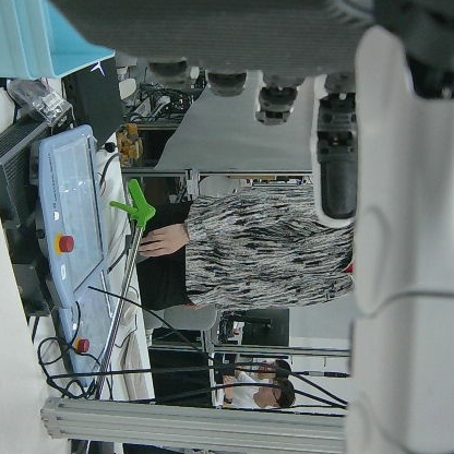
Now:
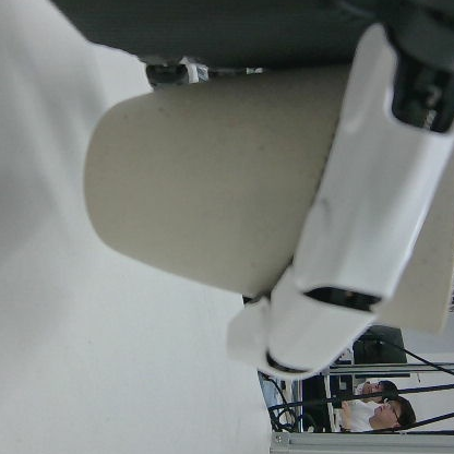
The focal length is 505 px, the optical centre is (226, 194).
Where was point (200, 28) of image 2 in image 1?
on the gripper
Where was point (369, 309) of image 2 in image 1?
on the gripper
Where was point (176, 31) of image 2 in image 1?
on the gripper
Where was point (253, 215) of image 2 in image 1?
out of view
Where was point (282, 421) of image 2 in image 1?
[70, 389]
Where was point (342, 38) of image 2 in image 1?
on the gripper
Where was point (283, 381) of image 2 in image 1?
[106, 356]
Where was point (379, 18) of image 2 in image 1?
on the gripper
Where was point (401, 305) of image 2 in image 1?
out of view
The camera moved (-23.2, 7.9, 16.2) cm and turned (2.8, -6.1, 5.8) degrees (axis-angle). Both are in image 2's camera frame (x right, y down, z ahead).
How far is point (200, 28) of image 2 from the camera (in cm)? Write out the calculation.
In image 1: it moves with the camera, so can't triangulate
Depth by eye ≈ 9.5 cm
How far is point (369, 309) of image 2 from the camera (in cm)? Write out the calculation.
In image 1: it moves with the camera, so can't triangulate
Depth by eye ≈ 9.6 cm
